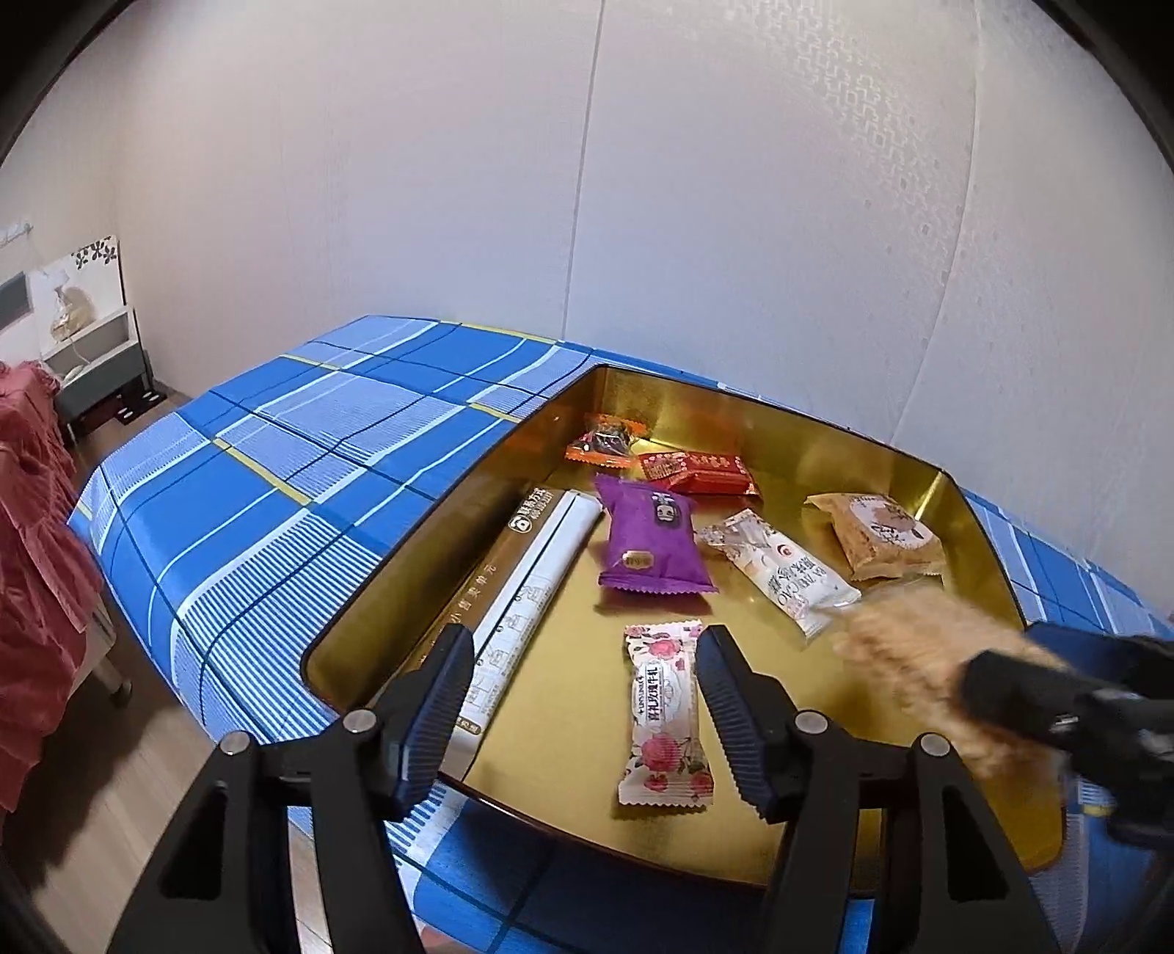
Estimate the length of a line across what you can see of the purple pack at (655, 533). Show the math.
Real span ≈ 5.5 cm
Edges: (653, 485), (658, 595)
Span in pixels = √((658 - 653)² + (595 - 485)²) = 110 px
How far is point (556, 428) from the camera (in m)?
0.27
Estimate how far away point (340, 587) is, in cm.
19.5
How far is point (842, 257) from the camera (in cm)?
32.8
